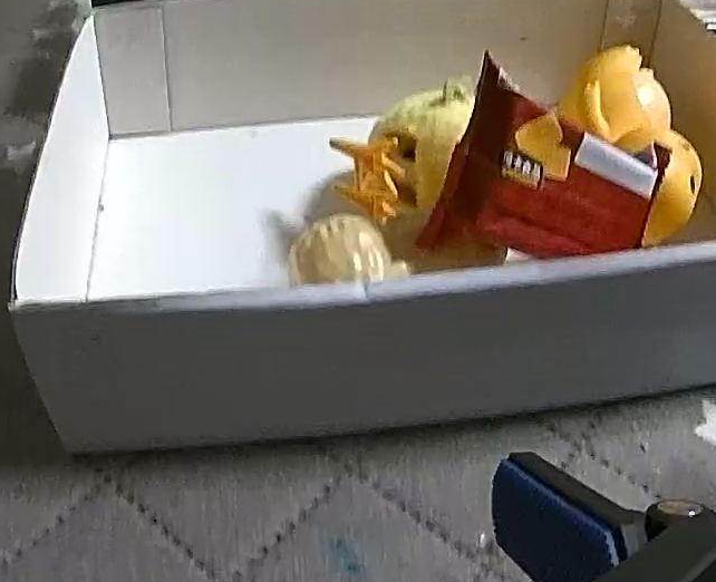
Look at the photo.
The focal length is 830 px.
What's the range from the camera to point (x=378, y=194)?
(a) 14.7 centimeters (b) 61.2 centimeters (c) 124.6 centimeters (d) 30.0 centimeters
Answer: (d)
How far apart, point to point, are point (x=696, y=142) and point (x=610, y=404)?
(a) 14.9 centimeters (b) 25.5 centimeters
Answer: (a)
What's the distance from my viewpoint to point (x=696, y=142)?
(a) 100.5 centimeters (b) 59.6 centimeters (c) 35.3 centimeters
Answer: (c)
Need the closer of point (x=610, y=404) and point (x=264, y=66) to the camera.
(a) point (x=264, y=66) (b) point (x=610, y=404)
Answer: (b)
